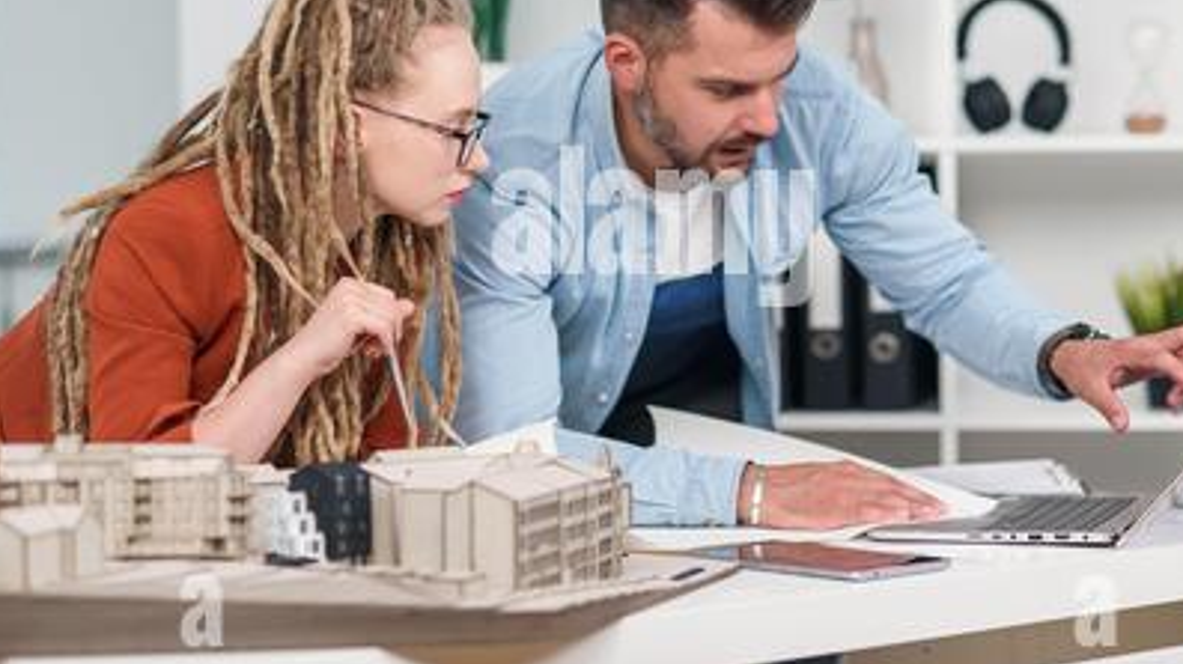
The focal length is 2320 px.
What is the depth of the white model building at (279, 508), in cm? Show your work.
Edges: (285, 470), (285, 562)
Actual size ≈ 6.1 cm
Size in pixels = 562 - 470 = 92 px
Distance = focal length × actual size / size in pixels = 2320 × 6.1 / 92 = 153.8 cm
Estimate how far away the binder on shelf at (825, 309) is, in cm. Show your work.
Edges: (823, 231), (822, 410)
Actual size ≈ 30.4 cm
Size in pixels = √((823 - 822)² + (410 - 231)²) = 179 px
Distance = focal length × actual size / size in pixels = 2320 × 30.4 / 179 = 394.0 cm
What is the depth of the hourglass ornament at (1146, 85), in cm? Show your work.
Edges: (1146, 22), (1145, 134)
Actual size ≈ 19.5 cm
Size in pixels = √((1146 - 1145)² + (134 - 22)²) = 112 px
Distance = focal length × actual size / size in pixels = 2320 × 19.5 / 112 = 403.9 cm
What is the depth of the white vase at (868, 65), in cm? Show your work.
Edges: (865, 15), (884, 103)
Actual size ≈ 15.5 cm
Size in pixels = √((884 - 865)² + (103 - 15)²) = 90 px
Distance = focal length × actual size / size in pixels = 2320 × 15.5 / 90 = 399.6 cm
